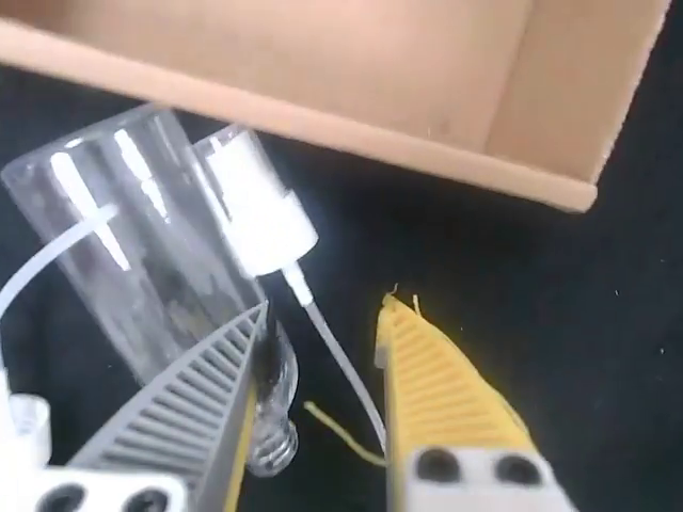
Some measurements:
[request] How much distance separates the camera from the tube at (x=342, y=358) (millimetres)? Leave out the unit.
[reply] 179
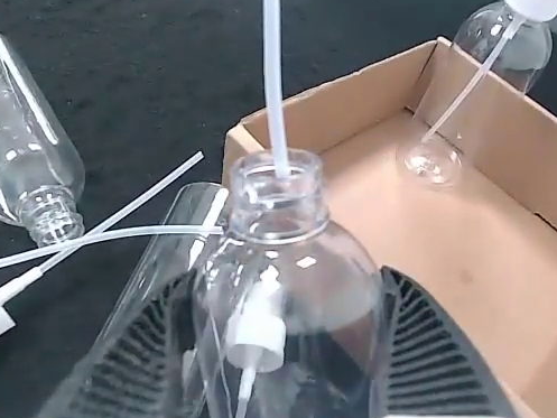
[request] How much distance separates the camera from the surface at (x=185, y=291) (millimetres)? Leave out the unit.
[reply] 115
